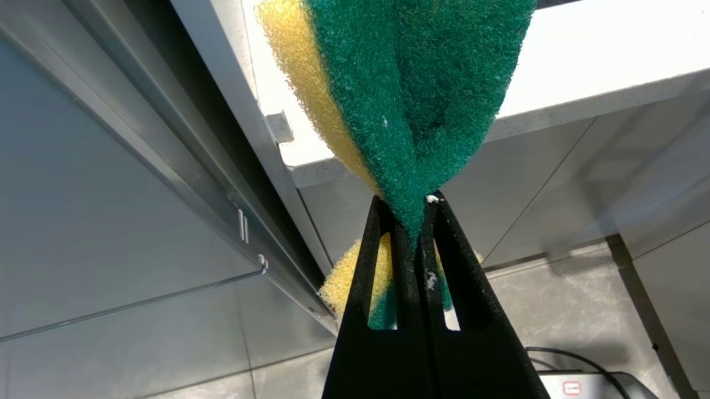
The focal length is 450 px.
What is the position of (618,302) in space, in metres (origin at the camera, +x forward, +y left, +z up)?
(1.062, -0.658, -0.258)

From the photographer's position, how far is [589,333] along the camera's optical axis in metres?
1.036

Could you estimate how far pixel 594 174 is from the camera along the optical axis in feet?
1.933

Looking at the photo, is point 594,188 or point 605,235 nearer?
point 594,188

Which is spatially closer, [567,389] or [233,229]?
[233,229]

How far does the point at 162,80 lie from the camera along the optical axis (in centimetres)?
23.5

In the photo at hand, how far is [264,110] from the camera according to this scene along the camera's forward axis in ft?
1.031

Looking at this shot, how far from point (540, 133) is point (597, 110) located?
64mm

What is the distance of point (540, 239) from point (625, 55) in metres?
0.576

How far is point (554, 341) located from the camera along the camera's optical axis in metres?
1.036

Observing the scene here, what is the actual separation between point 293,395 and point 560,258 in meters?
0.759

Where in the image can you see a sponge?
[407,91]

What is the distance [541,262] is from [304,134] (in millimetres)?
952

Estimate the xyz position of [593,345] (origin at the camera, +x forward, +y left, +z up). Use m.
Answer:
(1.024, -0.575, -0.353)

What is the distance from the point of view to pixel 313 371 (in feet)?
3.582

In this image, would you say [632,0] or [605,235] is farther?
[605,235]

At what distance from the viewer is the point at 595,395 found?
0.782 metres

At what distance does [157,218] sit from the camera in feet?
0.910
